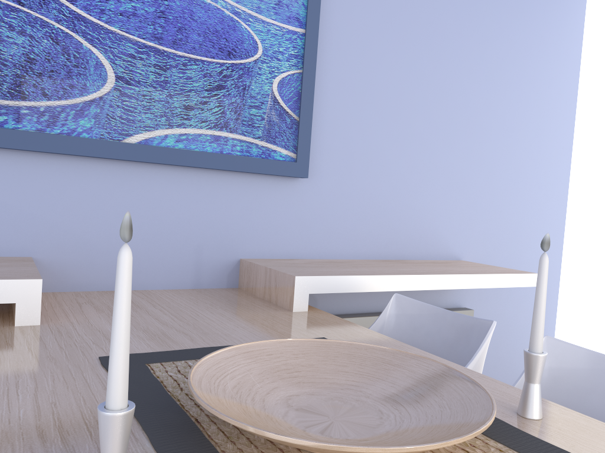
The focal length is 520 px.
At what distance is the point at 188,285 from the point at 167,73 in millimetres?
804

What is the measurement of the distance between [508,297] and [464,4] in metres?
1.63

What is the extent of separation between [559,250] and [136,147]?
8.60 ft

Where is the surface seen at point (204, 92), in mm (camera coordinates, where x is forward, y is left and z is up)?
(1957, 367, 502)

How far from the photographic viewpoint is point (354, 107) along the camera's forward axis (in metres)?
2.39

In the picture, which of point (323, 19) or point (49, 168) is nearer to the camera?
point (49, 168)

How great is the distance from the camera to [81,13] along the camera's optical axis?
1.72 metres

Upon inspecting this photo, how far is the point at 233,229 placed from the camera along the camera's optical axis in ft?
6.99

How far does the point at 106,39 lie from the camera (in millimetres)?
1770

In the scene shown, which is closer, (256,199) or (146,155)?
(146,155)

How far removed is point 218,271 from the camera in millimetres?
2113

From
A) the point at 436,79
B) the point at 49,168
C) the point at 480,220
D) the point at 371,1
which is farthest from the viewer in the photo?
the point at 480,220

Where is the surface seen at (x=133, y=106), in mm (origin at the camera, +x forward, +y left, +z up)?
(1833, 590, 421)

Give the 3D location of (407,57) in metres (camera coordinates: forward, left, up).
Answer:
(2.52, -0.50, 0.81)

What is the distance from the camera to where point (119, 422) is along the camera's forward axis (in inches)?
23.1

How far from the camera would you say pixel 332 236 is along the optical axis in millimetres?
2383

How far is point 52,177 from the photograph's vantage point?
1.78m

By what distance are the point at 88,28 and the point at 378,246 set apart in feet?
5.02

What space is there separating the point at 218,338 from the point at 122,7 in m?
1.19

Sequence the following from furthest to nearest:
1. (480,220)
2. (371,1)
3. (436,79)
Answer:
1. (480,220)
2. (436,79)
3. (371,1)

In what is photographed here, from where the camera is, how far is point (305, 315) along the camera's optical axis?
173 cm

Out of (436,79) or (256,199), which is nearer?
(256,199)

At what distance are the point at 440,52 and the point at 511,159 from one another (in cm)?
77
